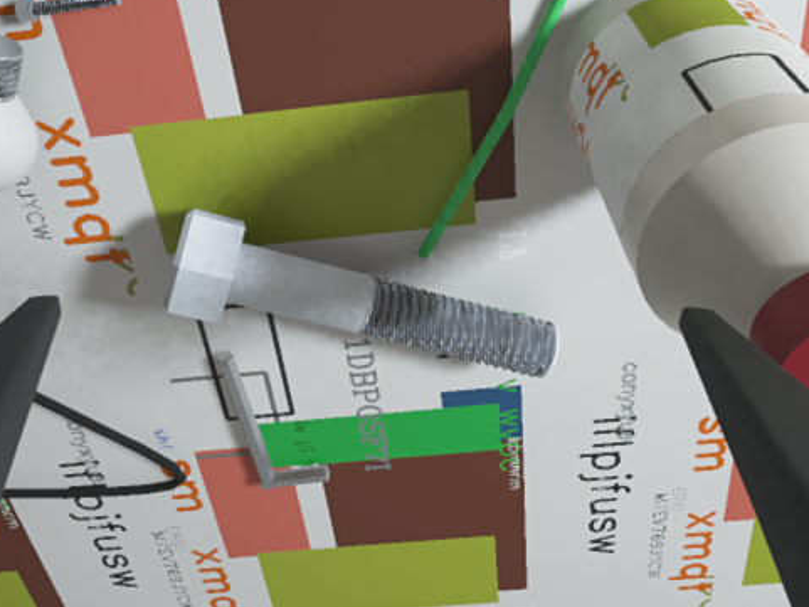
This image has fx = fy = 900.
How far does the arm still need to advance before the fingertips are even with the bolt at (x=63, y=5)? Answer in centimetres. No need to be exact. roughly 12 centimetres
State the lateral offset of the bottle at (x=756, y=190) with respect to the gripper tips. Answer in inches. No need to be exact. right: 3 inches
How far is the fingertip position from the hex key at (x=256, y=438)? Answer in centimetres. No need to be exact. roughly 21 centimetres
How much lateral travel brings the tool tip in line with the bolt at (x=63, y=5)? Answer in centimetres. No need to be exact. left: 8 centimetres
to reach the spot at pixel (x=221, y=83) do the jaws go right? nope
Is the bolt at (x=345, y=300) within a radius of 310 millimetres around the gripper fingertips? yep
